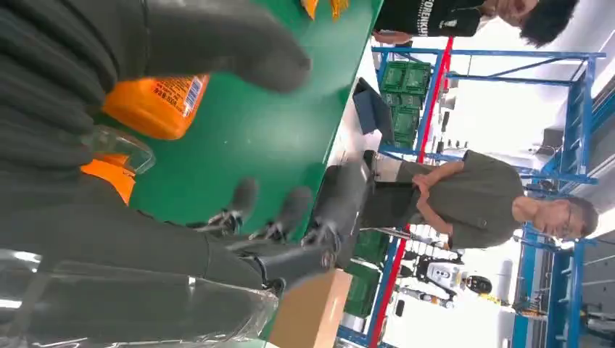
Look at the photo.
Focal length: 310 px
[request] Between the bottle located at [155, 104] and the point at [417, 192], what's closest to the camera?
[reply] the bottle located at [155, 104]
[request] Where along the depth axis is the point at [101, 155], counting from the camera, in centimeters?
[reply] 26.3 cm
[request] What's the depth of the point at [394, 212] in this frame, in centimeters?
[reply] 141.0 cm
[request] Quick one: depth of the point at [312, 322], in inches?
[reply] 27.7 in
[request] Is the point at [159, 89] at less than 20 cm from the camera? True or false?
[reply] false
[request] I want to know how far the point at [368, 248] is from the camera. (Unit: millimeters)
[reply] 2539 mm
